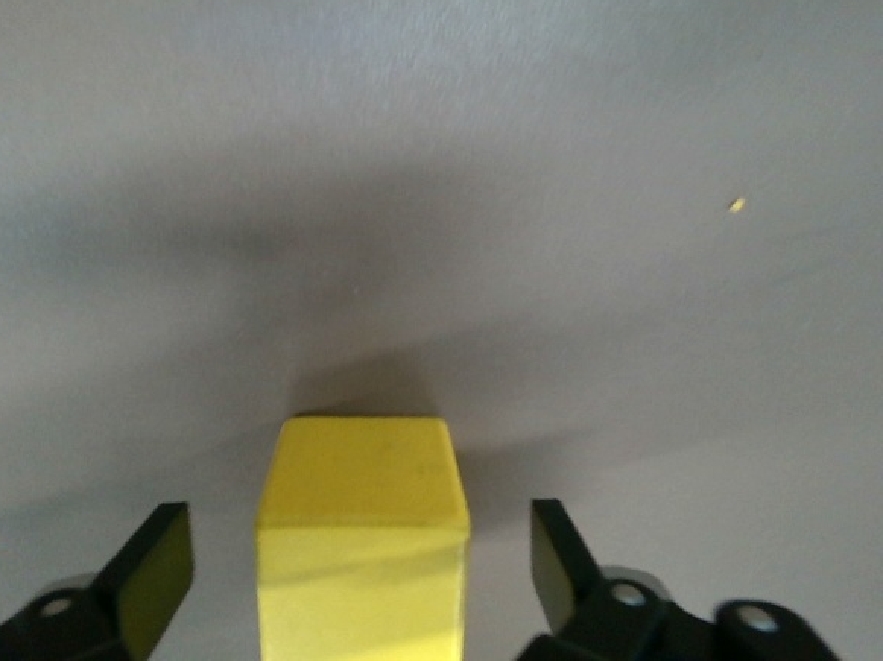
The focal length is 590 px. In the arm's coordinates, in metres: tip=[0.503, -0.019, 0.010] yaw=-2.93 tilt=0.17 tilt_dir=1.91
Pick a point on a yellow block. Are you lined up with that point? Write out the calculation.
Yellow block: pixel (360, 538)
Where the gripper would land: (361, 512)
Gap right in the picture ≈ 0.002 m
Gap up in the picture ≈ 0.017 m (measured parallel to the ground, though from here the point appears below the landing spot)
Picture right, in the arm's axes = (cos(yaw), sin(yaw)) = (cos(-2.93), sin(-2.93)) = (-0.978, -0.210)
Picture up, in the arm's axes = (-sin(yaw), cos(yaw)) = (0.210, -0.978)
Move = gap right × picture right + gap up × picture up = 0.002 × (-0.978, -0.210) + 0.017 × (0.210, -0.978) = (0.002, -0.017) m
New position = tip + move = (0.503, -0.019) + (0.002, -0.017) = (0.505, -0.036) m
Distance to move = √(0.002² + (-0.017)²) = 0.017 m
Lined up (within 0.02 m)? 0.017 < 0.02, so yes
